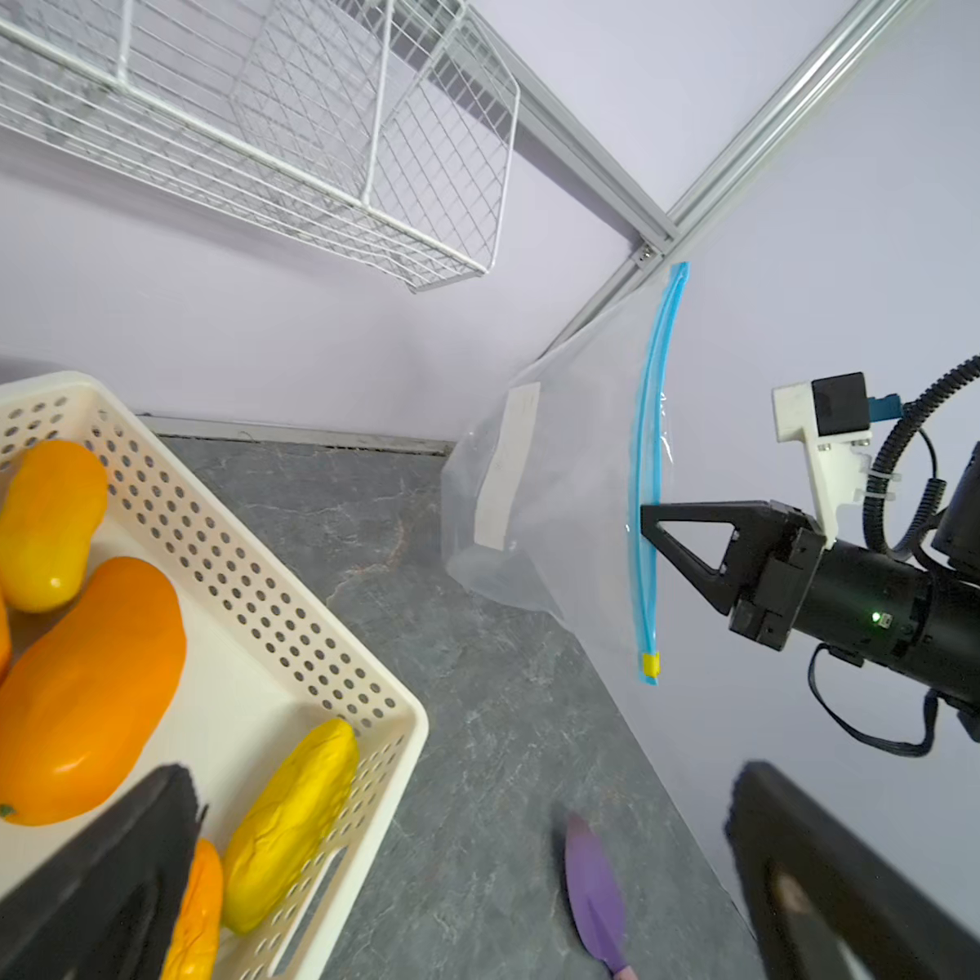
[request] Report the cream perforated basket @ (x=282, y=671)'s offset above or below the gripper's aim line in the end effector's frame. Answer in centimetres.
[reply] down 22.5 centimeters
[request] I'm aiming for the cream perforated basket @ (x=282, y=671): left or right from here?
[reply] left
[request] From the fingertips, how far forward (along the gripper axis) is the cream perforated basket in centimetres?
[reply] 25.4 centimeters
